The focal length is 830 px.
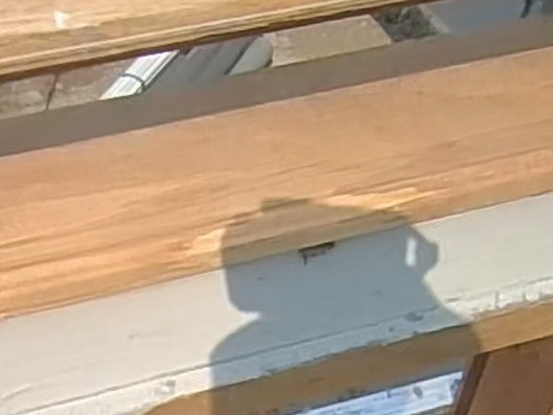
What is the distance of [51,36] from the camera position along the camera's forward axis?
0.997 ft

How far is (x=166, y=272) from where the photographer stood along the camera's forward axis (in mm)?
412

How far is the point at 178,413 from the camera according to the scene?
0.51m

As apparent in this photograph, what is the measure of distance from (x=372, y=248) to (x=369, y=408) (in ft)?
1.62

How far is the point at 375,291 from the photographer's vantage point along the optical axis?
1.689 ft

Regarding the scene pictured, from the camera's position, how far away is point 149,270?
1.336 ft

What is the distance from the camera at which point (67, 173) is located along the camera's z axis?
0.43 metres

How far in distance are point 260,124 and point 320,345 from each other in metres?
0.15

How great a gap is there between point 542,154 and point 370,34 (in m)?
0.14

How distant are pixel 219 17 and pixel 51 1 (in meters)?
0.07

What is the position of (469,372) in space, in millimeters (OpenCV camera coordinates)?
(199, 172, 881)

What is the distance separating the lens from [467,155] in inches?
17.75

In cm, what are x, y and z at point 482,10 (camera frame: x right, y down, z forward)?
(13.5, -13.1, 56.4)

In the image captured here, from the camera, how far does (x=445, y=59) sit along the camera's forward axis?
1.700 ft

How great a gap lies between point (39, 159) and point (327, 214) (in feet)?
0.52

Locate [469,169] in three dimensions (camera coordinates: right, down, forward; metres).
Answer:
(0.101, -0.020, 0.448)

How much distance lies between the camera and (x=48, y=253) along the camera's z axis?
15.40 inches
